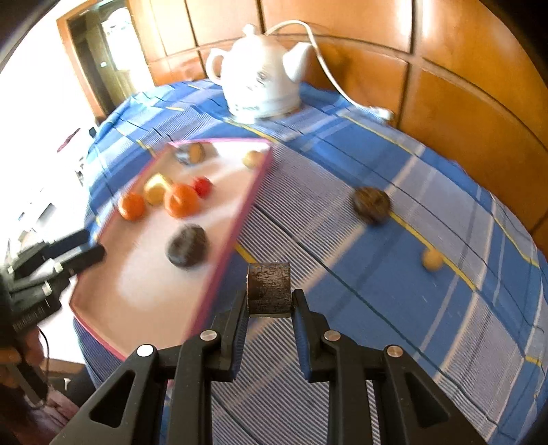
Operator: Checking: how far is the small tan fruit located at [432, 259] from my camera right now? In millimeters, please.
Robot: 171 mm
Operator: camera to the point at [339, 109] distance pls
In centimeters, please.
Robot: 36.4 cm
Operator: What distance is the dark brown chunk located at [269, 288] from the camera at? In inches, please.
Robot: 4.3 in
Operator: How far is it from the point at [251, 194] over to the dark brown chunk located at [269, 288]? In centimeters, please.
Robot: 14.2 cm
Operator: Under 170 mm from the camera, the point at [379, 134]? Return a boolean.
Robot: false
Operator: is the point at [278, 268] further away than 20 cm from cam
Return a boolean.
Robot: false
